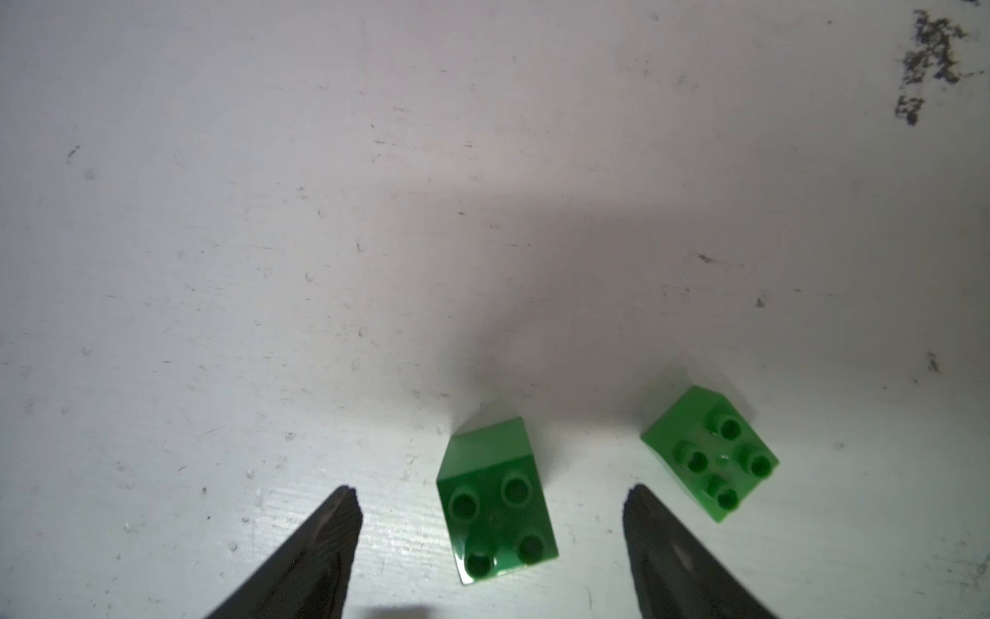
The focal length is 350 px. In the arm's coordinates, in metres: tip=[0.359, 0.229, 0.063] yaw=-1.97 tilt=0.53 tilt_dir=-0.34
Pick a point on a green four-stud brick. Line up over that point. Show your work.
Green four-stud brick: pixel (498, 514)
Spot straight below the gripper: (496, 481)
Offset right in the image: about 0.001 m
Offset up in the image: about -0.009 m
Image right, in the arm's axes = (cos(yaw), sin(yaw)) = (cos(-1.97), sin(-1.97)) = (-0.389, -0.921)
Image up, in the arm's axes = (-sin(yaw), cos(yaw)) = (0.921, -0.389)
Move = offset right * image right + offset up * image up = 0.001 * (-0.389, -0.921) + (-0.009) * (0.921, -0.389) = (-0.009, 0.003) m
Target = tip + move = (0.359, 0.229) + (-0.009, 0.003) = (0.350, 0.232) m
Length of the move = sqrt((-0.009)^2 + 0.003^2) = 0.009 m
Lined up already (within 0.02 m)? 0.009 < 0.02, so yes
